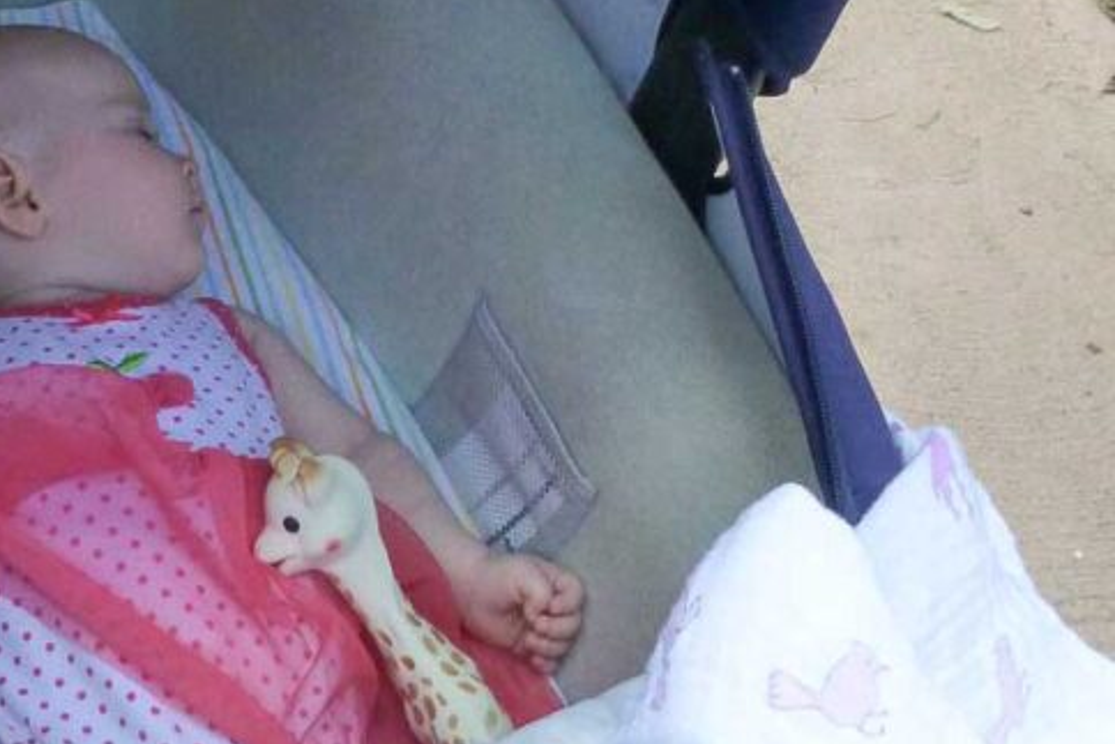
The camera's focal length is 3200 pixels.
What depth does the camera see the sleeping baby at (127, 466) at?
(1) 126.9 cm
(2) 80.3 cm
(1) 126.9 cm
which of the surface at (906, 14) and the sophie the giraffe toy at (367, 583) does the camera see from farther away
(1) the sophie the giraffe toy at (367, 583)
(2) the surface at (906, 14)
(2) the surface at (906, 14)
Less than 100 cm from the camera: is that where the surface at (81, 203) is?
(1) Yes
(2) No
(2) No
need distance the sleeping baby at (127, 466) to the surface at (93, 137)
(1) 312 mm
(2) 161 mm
(2) 161 mm
